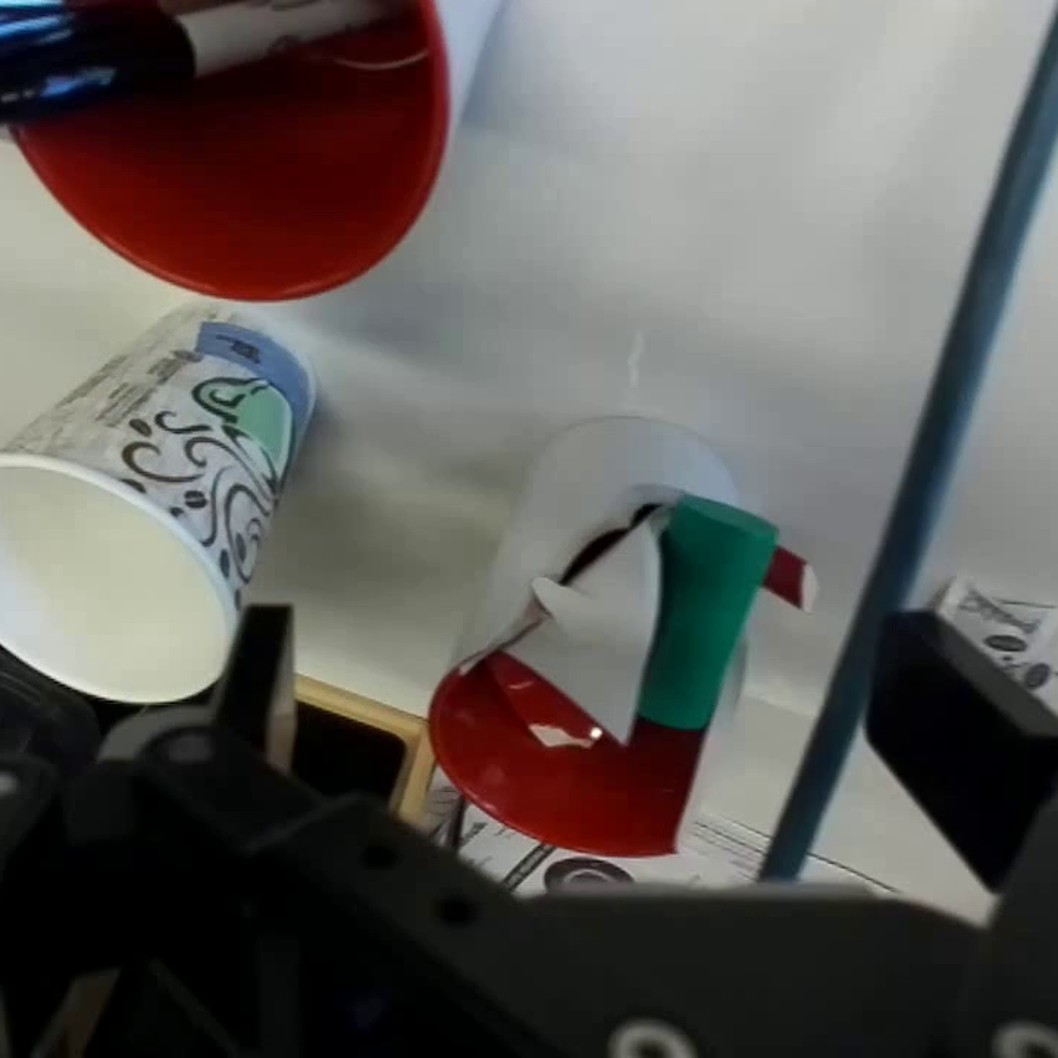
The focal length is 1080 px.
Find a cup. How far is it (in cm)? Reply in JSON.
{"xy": [105, 523], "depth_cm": 28.2}
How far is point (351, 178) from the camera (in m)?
0.225
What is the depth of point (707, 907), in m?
0.094
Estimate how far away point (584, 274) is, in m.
0.318
